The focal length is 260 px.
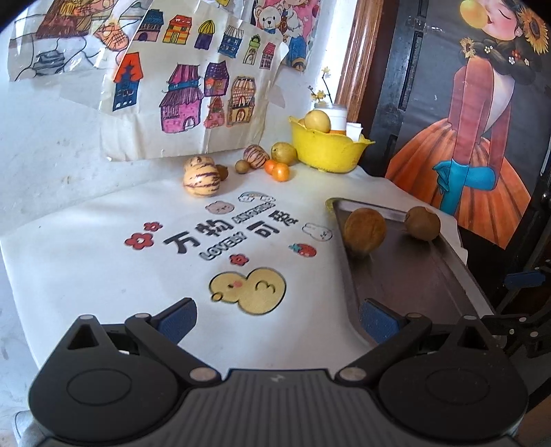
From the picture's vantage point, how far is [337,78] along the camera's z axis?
0.604 meters

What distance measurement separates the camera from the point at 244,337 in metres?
0.173

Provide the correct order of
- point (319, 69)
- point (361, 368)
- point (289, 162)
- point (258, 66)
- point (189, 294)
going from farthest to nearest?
1. point (319, 69)
2. point (289, 162)
3. point (258, 66)
4. point (189, 294)
5. point (361, 368)

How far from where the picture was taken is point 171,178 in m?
0.382

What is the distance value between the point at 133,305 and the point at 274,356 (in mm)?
114

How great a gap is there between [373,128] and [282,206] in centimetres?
64.6

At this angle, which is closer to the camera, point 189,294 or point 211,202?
point 189,294

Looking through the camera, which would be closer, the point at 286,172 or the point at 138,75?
the point at 138,75

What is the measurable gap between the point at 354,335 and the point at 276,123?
53.0cm

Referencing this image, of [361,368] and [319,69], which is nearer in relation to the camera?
[361,368]

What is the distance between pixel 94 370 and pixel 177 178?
1.237 ft

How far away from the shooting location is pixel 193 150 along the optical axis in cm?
39.2

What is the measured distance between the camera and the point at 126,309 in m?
0.164

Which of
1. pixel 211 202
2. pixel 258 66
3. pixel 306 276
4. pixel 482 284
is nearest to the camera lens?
pixel 306 276

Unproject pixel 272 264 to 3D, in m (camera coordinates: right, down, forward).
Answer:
(-0.005, 0.028, 0.253)

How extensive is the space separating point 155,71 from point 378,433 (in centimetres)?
40.0

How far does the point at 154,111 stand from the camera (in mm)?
303

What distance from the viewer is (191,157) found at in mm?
406

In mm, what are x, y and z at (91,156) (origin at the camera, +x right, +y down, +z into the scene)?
(-243, -105, 256)

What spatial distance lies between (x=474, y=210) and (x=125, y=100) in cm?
104.9

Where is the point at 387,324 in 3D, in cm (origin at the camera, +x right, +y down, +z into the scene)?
(4.9, 3.9, 10.1)

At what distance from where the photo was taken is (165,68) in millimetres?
276

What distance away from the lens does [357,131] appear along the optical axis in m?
0.577
